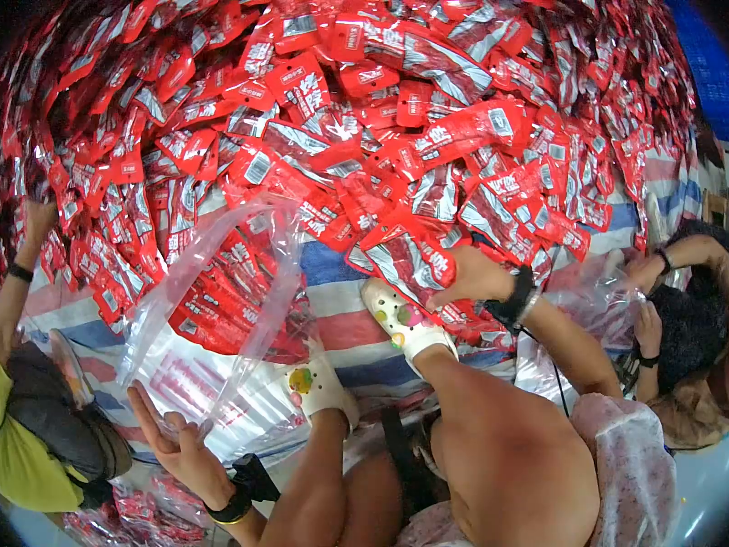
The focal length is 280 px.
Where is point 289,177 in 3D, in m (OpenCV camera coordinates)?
(-0.113, -0.145, 0.397)

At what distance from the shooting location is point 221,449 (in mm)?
554

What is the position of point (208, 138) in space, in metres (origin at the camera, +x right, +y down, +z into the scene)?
(-0.243, -0.213, 0.350)

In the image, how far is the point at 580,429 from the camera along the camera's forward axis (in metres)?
0.164

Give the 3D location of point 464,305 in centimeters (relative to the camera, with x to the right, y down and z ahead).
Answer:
(14.6, 4.7, 38.9)

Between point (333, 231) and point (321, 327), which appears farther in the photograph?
point (321, 327)

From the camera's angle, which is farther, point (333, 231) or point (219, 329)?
point (333, 231)

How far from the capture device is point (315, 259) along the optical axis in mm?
481

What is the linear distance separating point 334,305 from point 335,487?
31.3 cm

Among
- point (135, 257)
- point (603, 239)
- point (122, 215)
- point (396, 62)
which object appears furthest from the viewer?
point (603, 239)

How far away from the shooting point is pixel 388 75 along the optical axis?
32.7 centimetres

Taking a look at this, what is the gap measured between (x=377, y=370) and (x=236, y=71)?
60.4 cm

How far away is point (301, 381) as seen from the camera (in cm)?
42.9

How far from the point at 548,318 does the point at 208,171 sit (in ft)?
1.712

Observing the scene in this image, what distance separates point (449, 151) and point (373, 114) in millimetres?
132

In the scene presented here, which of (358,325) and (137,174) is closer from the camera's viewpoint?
(137,174)

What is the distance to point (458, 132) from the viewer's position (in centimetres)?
37.3

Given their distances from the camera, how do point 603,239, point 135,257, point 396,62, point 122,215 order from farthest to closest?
point 603,239 → point 135,257 → point 122,215 → point 396,62

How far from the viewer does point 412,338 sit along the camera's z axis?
44.5 centimetres

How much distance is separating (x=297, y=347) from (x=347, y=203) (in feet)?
0.763

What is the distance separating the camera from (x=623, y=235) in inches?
22.96

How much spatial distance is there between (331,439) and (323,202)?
0.380 metres

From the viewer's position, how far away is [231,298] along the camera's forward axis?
40.1 cm
